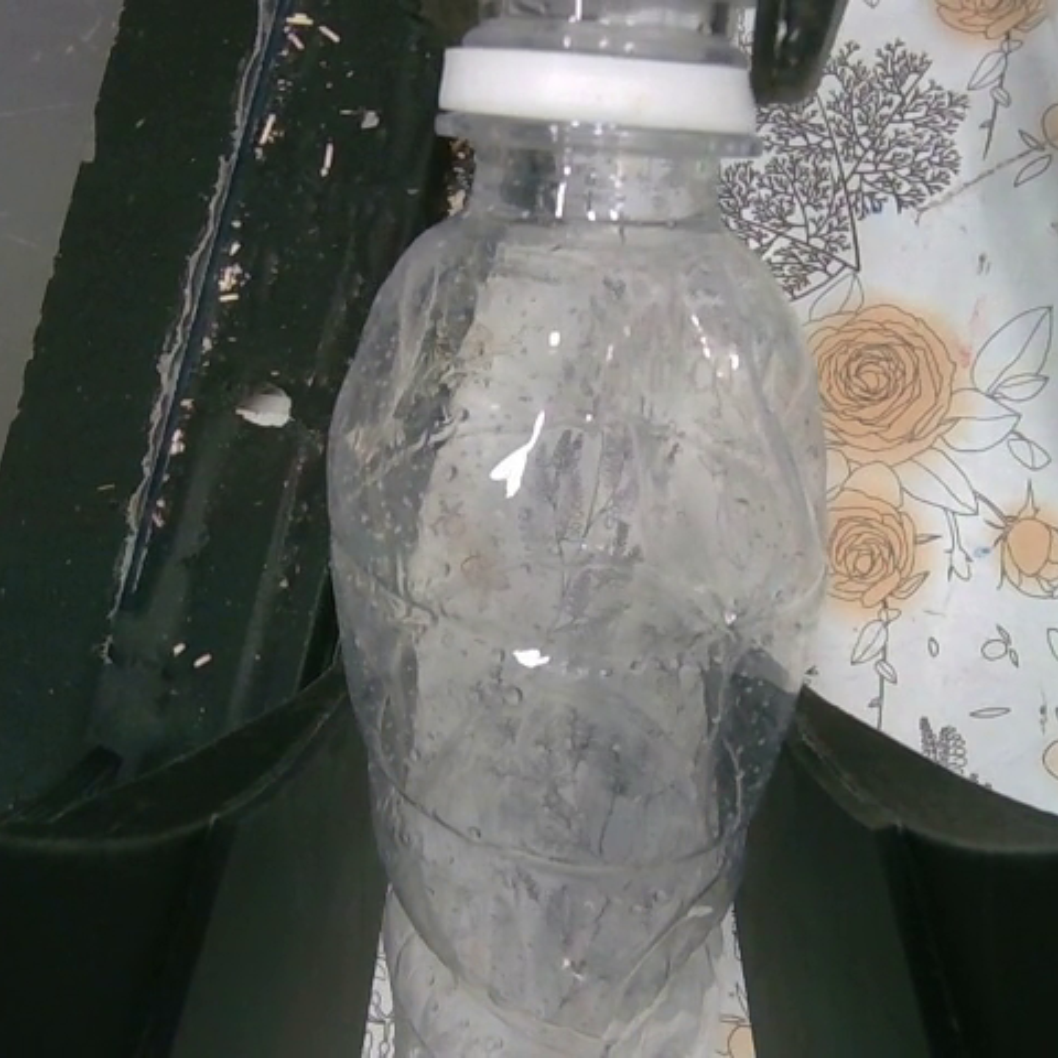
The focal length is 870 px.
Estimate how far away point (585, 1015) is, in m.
0.094
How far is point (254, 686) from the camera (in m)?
0.245
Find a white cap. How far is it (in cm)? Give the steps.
Location: (499, 82)
Opposite edges: (444, 77), (752, 101)
Apparent size = sqrt((752 - 444)**2 + (101 - 77)**2) = 309 px
Actual size ~ 2.8 cm
Depth = focal length * actual size / apparent size = 870 * 2.8 / 309 = 7.9 cm
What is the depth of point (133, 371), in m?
0.260
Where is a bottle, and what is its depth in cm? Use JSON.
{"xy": [578, 457], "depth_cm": 7.7}
